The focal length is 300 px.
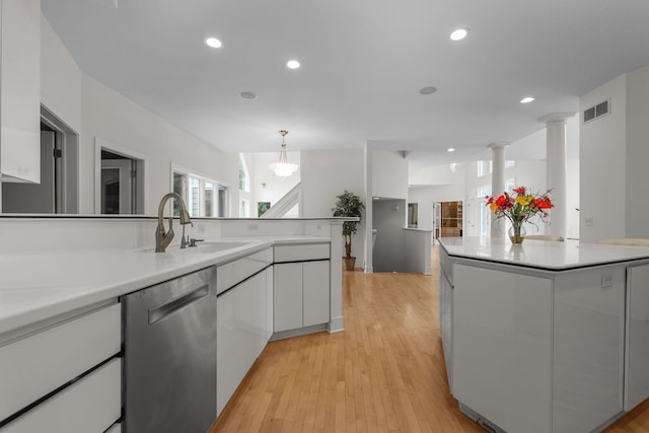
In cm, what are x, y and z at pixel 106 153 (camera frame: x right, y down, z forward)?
(-309, -89, 421)

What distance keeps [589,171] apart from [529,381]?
3656mm

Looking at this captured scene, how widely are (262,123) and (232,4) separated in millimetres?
2821

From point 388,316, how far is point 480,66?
2.88 metres

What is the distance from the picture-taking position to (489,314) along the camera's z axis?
147 cm

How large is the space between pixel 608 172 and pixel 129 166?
20.4 ft

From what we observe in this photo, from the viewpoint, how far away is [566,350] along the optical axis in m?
1.28

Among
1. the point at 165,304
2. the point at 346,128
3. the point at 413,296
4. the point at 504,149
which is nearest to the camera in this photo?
the point at 165,304

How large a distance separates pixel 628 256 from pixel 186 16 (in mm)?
3317

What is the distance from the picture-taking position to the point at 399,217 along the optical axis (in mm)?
7938

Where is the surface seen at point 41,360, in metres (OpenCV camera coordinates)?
(-0.58, 0.29, 0.60)

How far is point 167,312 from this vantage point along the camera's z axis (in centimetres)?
105

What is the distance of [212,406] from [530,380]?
1.45 meters

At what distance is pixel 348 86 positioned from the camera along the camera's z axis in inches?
142

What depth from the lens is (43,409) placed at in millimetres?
606

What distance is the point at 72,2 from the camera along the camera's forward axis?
220 centimetres

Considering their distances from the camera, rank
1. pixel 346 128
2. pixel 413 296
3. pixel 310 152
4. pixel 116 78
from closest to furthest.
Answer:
pixel 116 78 < pixel 413 296 < pixel 346 128 < pixel 310 152

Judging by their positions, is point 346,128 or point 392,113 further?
point 346,128

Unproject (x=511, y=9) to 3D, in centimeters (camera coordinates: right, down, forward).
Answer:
(142, -157, 224)

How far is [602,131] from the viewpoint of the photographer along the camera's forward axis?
11.6ft

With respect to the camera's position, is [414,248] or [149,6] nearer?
[149,6]

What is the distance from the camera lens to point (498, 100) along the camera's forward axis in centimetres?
404

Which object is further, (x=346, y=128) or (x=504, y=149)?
(x=504, y=149)
